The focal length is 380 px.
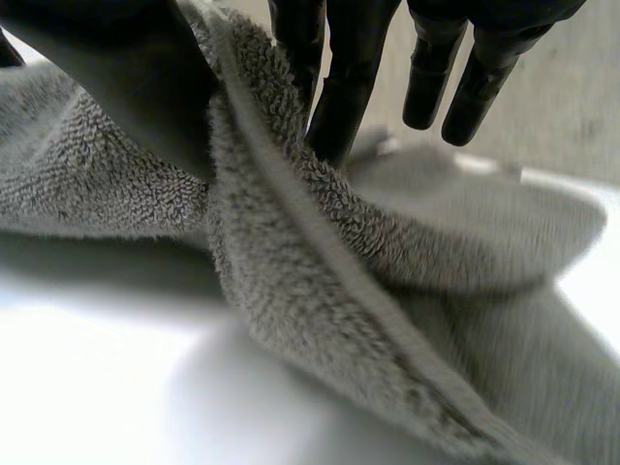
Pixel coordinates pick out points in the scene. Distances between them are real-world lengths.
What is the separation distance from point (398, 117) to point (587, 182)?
1.035 feet

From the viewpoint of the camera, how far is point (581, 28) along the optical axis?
52.1 centimetres

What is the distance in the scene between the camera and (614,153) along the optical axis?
53.6cm

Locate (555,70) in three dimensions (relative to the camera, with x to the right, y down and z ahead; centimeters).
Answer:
(36.2, -23.2, 55.0)

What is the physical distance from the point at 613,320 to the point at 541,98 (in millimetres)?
458

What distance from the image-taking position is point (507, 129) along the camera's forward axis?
1.988ft

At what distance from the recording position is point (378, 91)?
71.1 cm

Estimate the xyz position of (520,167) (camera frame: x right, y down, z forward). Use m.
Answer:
(0.343, -0.100, 0.608)

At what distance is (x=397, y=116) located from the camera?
27.71 inches

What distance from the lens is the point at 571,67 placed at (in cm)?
53.8

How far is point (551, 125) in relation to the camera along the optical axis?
570 mm

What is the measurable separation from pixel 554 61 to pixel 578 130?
0.347 ft

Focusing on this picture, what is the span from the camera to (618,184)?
1.778ft

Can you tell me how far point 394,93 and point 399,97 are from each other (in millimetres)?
12

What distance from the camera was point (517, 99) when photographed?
0.586 m

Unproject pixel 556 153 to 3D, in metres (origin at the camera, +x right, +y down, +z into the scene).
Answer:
(0.380, -0.115, 0.576)
